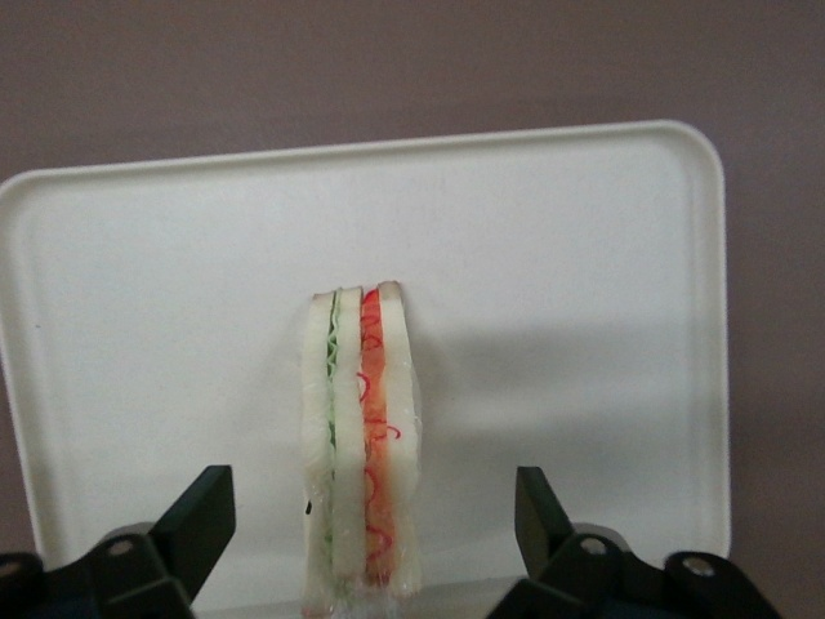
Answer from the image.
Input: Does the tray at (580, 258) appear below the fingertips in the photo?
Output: no
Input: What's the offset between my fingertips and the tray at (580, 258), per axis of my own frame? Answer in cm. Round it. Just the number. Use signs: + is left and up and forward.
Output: [-10, 6, 12]
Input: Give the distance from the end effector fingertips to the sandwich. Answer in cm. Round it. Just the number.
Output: 4
